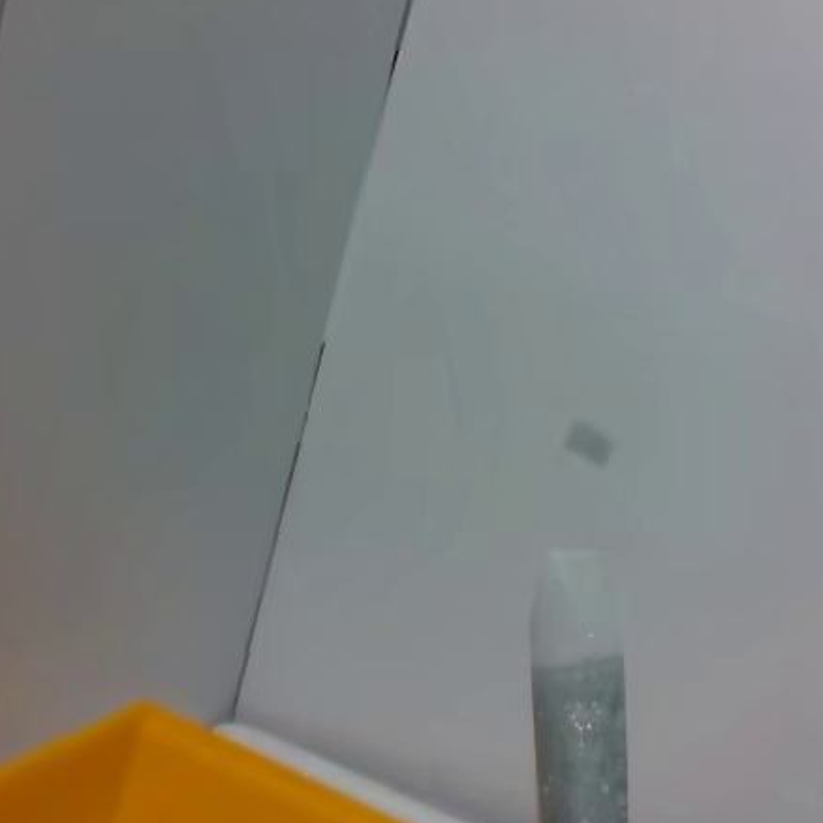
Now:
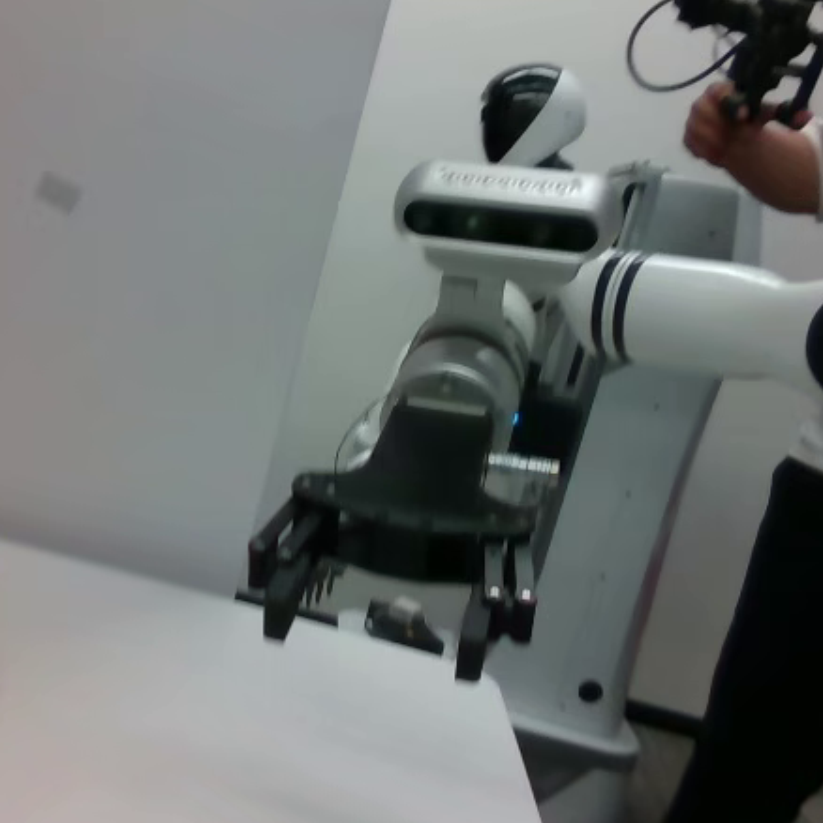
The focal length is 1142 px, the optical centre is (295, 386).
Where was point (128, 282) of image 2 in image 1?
[672, 541]
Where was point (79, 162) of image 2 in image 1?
[620, 406]
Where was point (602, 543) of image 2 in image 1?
out of view
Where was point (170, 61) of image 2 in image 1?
[734, 295]
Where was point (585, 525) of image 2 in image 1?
out of view
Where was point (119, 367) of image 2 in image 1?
[656, 636]
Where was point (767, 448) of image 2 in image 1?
out of view
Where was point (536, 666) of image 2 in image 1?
out of view
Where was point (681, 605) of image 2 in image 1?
out of view
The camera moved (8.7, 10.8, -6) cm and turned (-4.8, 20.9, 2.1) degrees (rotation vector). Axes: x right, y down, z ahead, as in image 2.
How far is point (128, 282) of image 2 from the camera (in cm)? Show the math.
Same point in image 1: (672, 541)
Lens distortion: small
Without the rotation = (672, 541) rotated by (4.8, -20.9, -2.1) degrees = (245, 432)
Shift in y = 432 - 282 = 150 px
Pixels from centre = 432 - 386 = 46 px
Depth = (focal length × move down - pixels from centre × move ahead) / shift = (1142 × 10.8 - 46 × (-6)) / 150 = (12333.6 - (-276)) / 150 = 12609.6 / 150 = 84.1 cm
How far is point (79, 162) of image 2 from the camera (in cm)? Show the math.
Same point in image 1: (620, 406)
Lens distortion: small
Without the rotation = (620, 406) rotated by (4.8, -20.9, -2.1) degrees = (194, 306)
Shift in y = 306 - 162 = 144 px
Pixels from centre = 306 - 386 = -80 px
Depth = (focal length × move down - pixels from centre × move ahead) / shift = (1142 × 10.8 - (-80) × (-6)) / 144 = (12333.6 - 480) / 144 = 11853.6 / 144 = 82.3 cm
